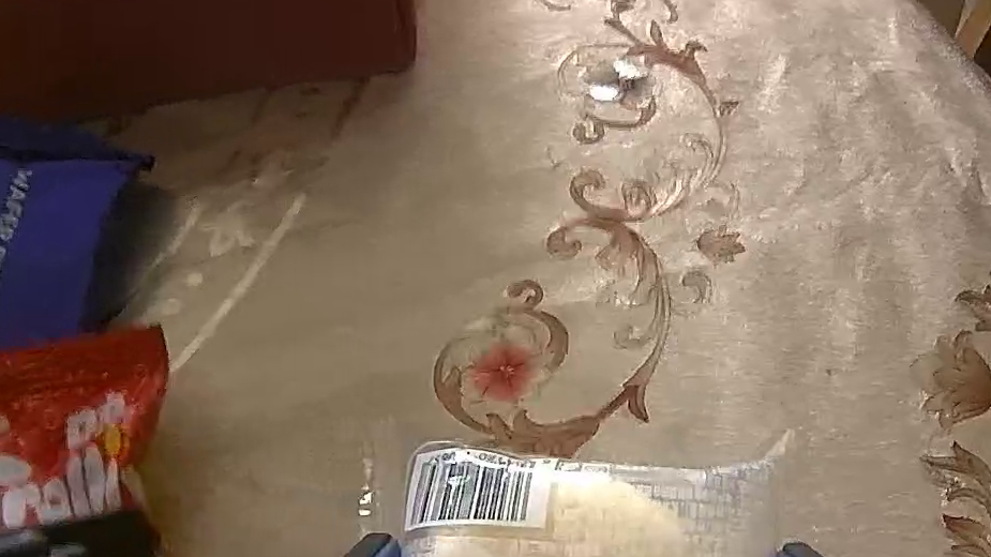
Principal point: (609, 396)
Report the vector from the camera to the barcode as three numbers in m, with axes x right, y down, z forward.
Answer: -0.022, 0.018, 0.128
